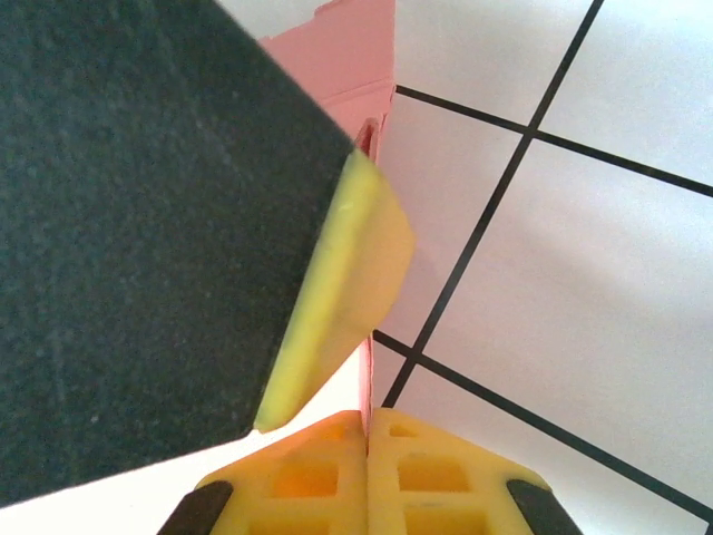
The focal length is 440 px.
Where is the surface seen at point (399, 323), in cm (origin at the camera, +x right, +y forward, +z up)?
(1.6, 16.4, -1.9)

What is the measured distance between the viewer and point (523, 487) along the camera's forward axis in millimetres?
61

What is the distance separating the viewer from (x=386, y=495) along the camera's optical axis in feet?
0.20

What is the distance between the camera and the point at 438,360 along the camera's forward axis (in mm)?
157

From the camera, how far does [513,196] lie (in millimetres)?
169

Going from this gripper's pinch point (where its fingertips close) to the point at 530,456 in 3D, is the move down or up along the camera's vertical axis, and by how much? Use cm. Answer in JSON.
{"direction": "down", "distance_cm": 2.5}

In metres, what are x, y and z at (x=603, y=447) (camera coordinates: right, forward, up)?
(0.078, 0.138, -0.056)

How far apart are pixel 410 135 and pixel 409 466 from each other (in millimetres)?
147

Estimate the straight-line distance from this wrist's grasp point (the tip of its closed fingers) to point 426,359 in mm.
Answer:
69

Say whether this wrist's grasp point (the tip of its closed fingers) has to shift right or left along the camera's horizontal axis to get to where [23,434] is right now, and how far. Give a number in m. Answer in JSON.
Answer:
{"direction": "left", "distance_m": 0.030}

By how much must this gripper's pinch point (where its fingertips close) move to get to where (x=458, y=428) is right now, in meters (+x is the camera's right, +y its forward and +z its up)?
(0.033, 0.056, -0.019)

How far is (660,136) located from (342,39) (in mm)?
123

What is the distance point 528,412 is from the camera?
146 millimetres

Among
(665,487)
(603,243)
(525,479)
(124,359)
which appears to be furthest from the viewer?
(603,243)

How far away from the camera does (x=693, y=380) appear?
13.8 cm

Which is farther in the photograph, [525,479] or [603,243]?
[603,243]

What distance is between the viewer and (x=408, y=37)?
202mm

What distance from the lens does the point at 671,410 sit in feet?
0.45

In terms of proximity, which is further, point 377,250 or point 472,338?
point 472,338

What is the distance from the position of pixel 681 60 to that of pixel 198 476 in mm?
244

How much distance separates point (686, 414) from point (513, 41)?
157mm

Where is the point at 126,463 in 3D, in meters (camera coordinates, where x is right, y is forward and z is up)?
(-0.023, 0.044, -0.019)

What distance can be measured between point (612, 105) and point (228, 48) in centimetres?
18.2

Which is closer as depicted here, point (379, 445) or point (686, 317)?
point (379, 445)

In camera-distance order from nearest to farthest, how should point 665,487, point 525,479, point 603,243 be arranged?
point 525,479
point 665,487
point 603,243

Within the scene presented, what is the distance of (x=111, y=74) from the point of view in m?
0.03

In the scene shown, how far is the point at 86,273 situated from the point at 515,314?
0.475 feet
